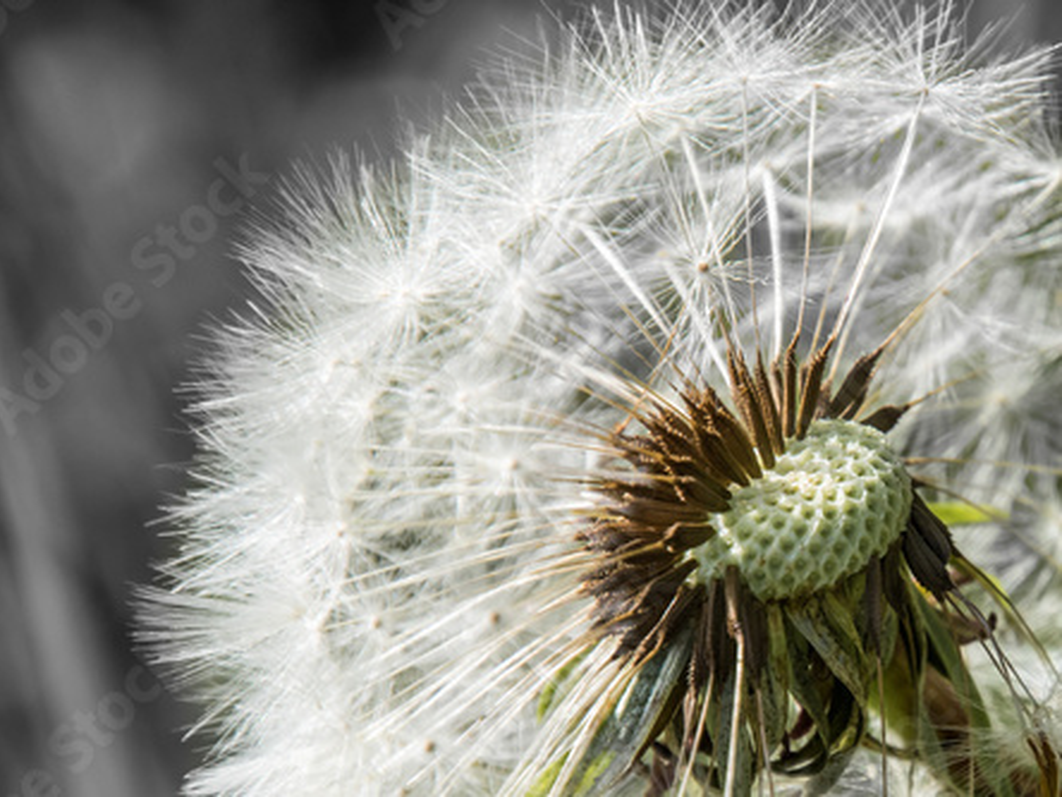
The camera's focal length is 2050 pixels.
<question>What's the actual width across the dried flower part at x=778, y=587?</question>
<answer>0.019 m</answer>
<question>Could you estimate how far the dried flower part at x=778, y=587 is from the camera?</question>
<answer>0.088 m</answer>
